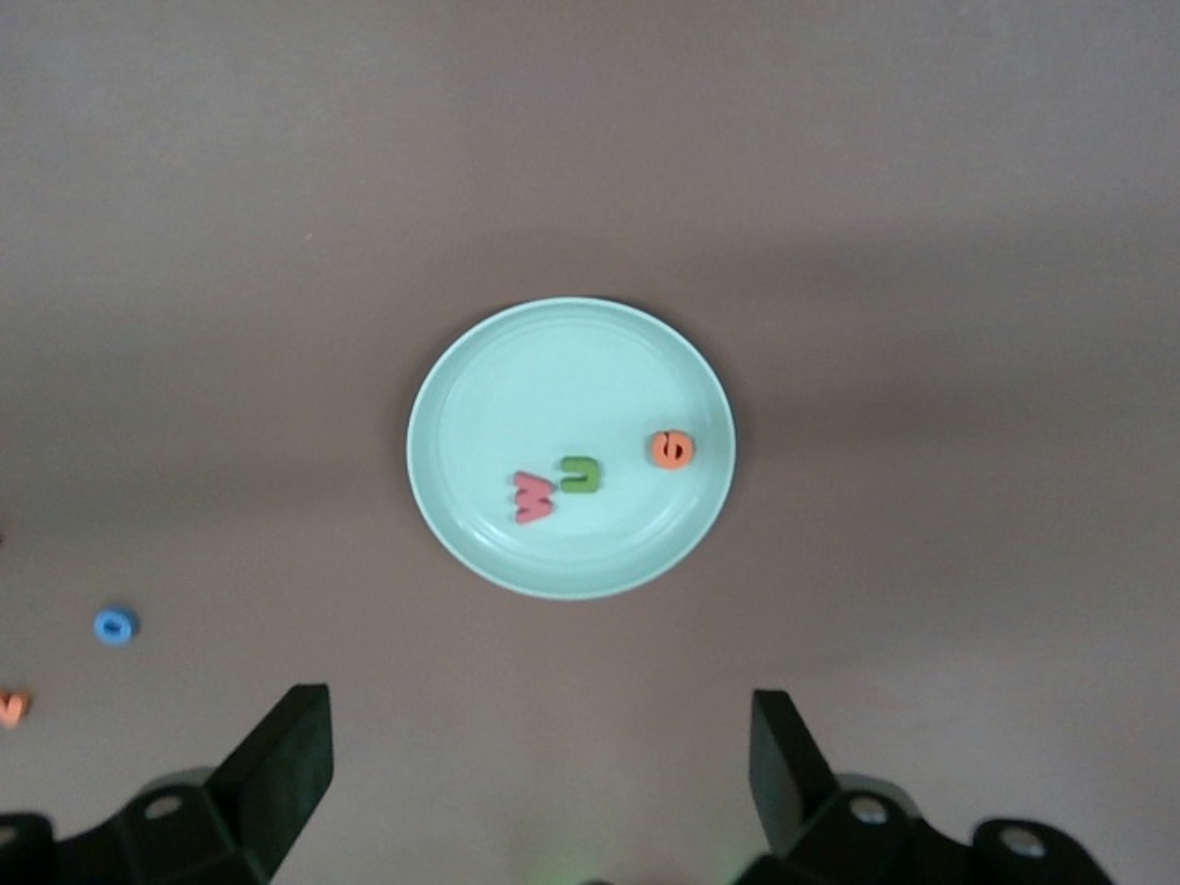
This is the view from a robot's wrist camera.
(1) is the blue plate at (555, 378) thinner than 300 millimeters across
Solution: yes
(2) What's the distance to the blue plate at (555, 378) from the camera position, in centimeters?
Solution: 43.3 centimeters
